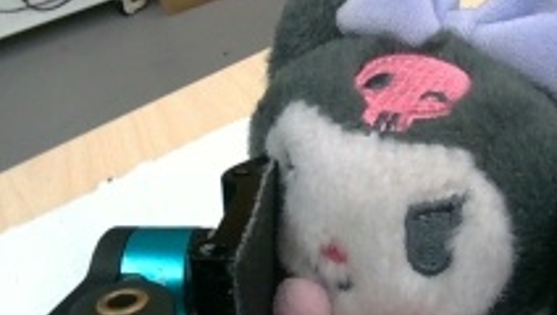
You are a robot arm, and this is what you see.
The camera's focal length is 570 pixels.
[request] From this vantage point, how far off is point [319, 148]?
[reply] 74 mm
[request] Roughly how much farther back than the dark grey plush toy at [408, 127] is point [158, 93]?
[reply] 1452 mm
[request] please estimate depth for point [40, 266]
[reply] 337 mm
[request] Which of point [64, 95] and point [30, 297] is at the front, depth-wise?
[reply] Point [30, 297]
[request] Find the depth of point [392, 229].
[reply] 69 mm
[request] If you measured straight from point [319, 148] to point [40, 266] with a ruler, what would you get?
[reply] 303 mm
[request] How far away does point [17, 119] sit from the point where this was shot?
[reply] 1575 mm
